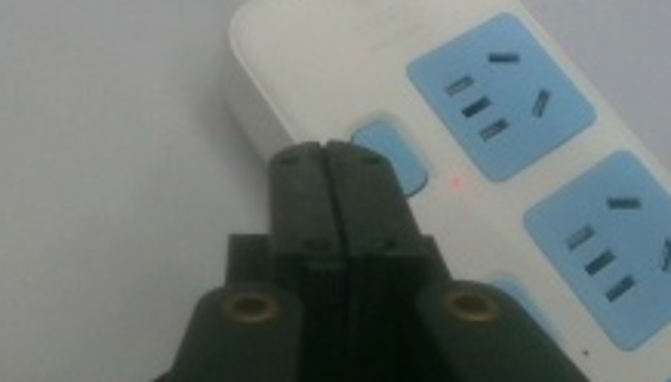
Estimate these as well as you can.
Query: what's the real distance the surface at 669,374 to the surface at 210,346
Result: ~11.2 cm.
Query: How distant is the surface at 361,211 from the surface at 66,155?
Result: ~10.3 cm.
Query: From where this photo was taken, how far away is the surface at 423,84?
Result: ~15.5 cm.
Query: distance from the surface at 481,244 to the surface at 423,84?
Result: ~3.8 cm.
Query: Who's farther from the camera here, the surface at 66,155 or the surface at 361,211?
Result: The surface at 66,155.
